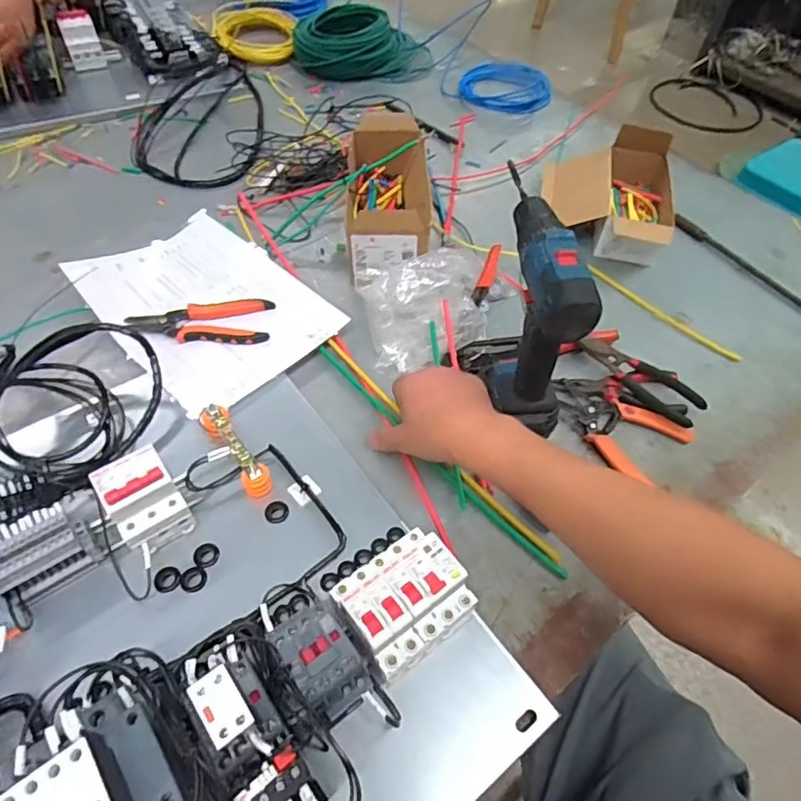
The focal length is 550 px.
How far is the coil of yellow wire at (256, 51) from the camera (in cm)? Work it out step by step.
Edge pixels: (211, 28), (295, 28)
Real size ≈ 16.7 cm
Apparent size = 295 − 211 = 84 px
Distance = focal length × real size ÷ apparent size = 550 × 16.7 ÷ 84 = 109.3 cm
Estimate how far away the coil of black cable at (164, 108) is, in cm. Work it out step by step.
Edge pixels: (134, 133), (265, 132)
Real size ≈ 21.7 cm
Apparent size = √((265 − 134)² + (133 − 132)²) = 131 px
Distance = focal length × real size ÷ apparent size = 550 × 21.7 ÷ 131 = 91.1 cm
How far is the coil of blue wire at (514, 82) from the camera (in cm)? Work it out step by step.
Edge pixels: (458, 82), (551, 98)
Real size ≈ 17.9 cm
Apparent size = √((551 − 458)² + (98 − 82)²) = 94 px
Distance = focal length × real size ÷ apparent size = 550 × 17.9 ÷ 94 = 104.7 cm
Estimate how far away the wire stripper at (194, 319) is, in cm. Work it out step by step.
Edge pixels: (124, 321), (275, 308)
Real size ≈ 18.1 cm
Apparent size = √((275 − 124)² + (321 − 308)²) = 152 px
Distance = focal length × real size ÷ apparent size = 550 × 18.1 ÷ 152 = 65.5 cm
